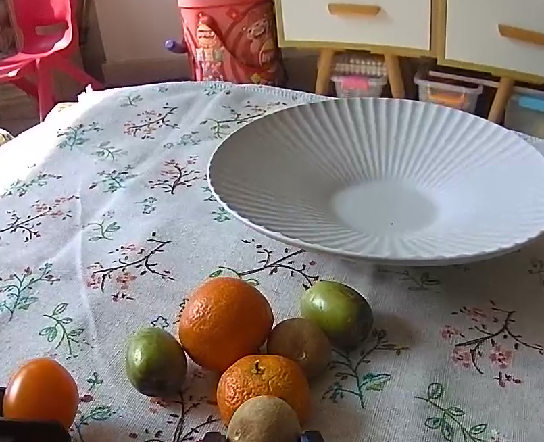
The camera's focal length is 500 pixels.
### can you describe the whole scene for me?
a table covered with a flowery cloth has a big empty white dish on it and a cluster of orange, green and brown fruits in front. behind the table there are pale cabinets with wooden legs, a red chair and a red patterned container. part of a dark gripper shows at the bottom edge.

### For this image, determine the depth of the small brown kiwi at (x=263, y=436). Roughly is fine.
5 inches

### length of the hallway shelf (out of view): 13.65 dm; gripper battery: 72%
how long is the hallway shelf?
13.65 dm

### Between the small brown kiwi at (x=263, y=436) and the white ribbed plate at (x=503, y=184), how far is it? Roughly is fine.
9 inches

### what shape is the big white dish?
it's round and shallow, with ridges fanning out from the middle.

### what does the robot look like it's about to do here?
probably move fruit onto the plate

